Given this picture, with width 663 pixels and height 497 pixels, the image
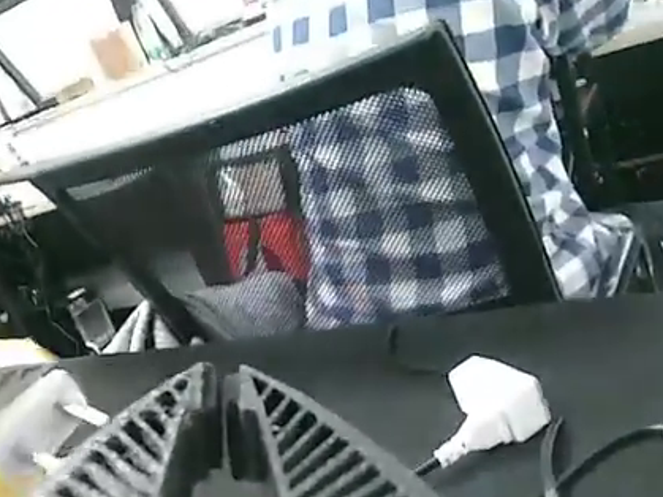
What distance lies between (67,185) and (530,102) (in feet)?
1.259

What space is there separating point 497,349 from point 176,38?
1.304 metres

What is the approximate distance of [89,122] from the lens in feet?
4.171

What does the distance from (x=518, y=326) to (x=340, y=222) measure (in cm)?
18.8

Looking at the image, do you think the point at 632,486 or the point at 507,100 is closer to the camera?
the point at 632,486

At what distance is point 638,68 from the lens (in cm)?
111.3

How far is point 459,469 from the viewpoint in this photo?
0.367 metres

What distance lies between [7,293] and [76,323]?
13.9 cm

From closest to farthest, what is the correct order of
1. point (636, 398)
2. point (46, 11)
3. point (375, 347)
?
point (636, 398) → point (375, 347) → point (46, 11)

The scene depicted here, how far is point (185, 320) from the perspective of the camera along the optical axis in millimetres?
685

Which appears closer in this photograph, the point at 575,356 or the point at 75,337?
the point at 575,356

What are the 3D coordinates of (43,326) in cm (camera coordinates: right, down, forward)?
(-51.7, 14.0, 125.7)

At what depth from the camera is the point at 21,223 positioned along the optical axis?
1230 millimetres

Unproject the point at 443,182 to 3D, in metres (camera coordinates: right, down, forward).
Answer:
(0.085, -0.050, 0.558)

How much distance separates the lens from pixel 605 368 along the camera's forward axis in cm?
41.3

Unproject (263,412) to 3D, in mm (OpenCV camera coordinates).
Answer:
(-12, 28, 121)

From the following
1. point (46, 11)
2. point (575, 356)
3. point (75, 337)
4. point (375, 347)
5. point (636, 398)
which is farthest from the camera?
point (46, 11)

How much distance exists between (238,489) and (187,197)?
26.1cm

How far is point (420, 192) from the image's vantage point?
0.569m

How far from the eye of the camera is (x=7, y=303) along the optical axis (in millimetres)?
1221

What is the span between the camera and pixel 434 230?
0.586 metres

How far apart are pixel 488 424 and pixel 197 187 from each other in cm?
31.9

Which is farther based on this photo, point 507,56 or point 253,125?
point 507,56
